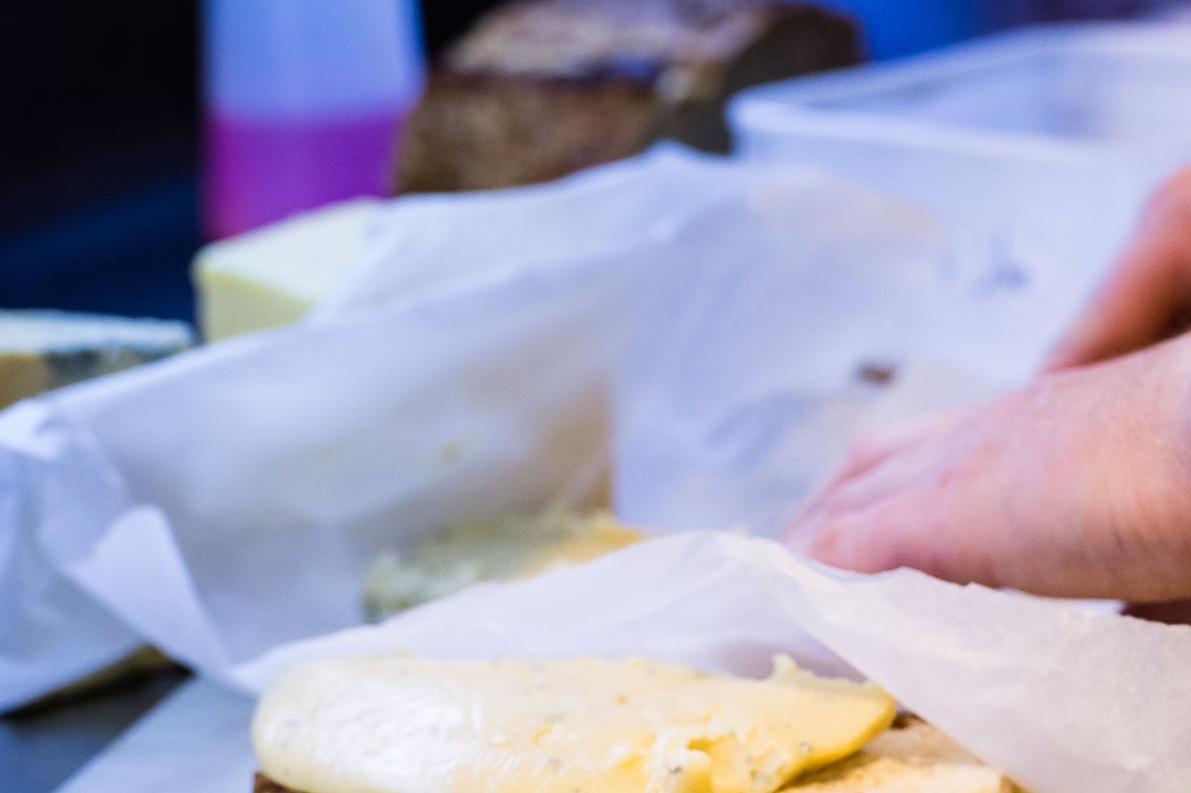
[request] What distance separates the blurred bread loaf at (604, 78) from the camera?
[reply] 88.2 centimetres
